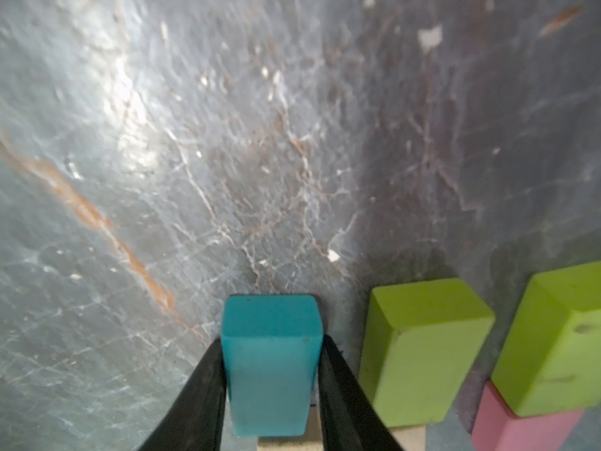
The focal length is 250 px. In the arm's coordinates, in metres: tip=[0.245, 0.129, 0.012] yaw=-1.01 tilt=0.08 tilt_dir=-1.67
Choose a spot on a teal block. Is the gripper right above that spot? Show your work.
Teal block: at (269, 375)
Where the gripper would land: (270, 362)
Error right in the picture ~ -0.001 m
Error up in the picture ~ 0.009 m, ignoring height (the point only appears below the landing spot because of the viewpoint)
Picture right, in the arm's axes = (cos(yaw), sin(yaw)) = (cos(-1.01), sin(-1.01)) = (0.532, -0.847)
Picture up, in the arm's axes = (-sin(yaw), cos(yaw)) = (0.847, 0.532)
Move = error right * picture right + error up * picture up = -0.001 * (0.532, -0.847) + 0.009 * (0.847, 0.532) = (0.007, 0.006) m
Goal = tip + move = (0.245, 0.129) + (0.007, 0.006) = (0.252, 0.135) m
Length of the move = sqrt(0.007**2 + 0.006**2) = 0.009 m
Lined up (within 0.02 m)? 0.009 < 0.02, so yes
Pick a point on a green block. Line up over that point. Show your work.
Green block: at (421, 352)
Where the gripper would land: (270, 362)
Error right in the picture ~ 0.044 m
Error up in the picture ~ 0.022 m
Picture right, in the arm's axes = (cos(yaw), sin(yaw)) = (cos(-1.01), sin(-1.01)) = (0.532, -0.847)
Picture up, in the arm's axes = (-sin(yaw), cos(yaw)) = (0.847, 0.532)
Move = error right * picture right + error up * picture up = 0.044 * (0.532, -0.847) + 0.022 * (0.847, 0.532) = (0.042, -0.026) m
Goal = tip + move = (0.245, 0.129) + (0.042, -0.026) = (0.287, 0.103) m
Length of the move = sqrt(0.042**2 + (-0.026)**2) = 0.049 m
Already lined up (within 0.02 m)? 0.049 >= 0.02, so no
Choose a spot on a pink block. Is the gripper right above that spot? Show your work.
Pink block: at (523, 424)
Where the gripper would land: (270, 362)
Error right in the picture ~ 0.105 m
Error up in the picture ~ -0.029 m
Picture right, in the arm's axes = (cos(yaw), sin(yaw)) = (cos(-1.01), sin(-1.01)) = (0.532, -0.847)
Picture up, in the arm's axes = (-sin(yaw), cos(yaw)) = (0.847, 0.532)
Move = error right * picture right + error up * picture up = 0.105 * (0.532, -0.847) + (-0.029) * (0.847, 0.532) = (0.031, -0.104) m
Goal = tip + move = (0.245, 0.129) + (0.031, -0.104) = (0.276, 0.025) m
Length of the move = sqrt(0.031**2 + (-0.104)**2) = 0.109 m
Lined up (within 0.02 m)? 0.109 >= 0.02, so no
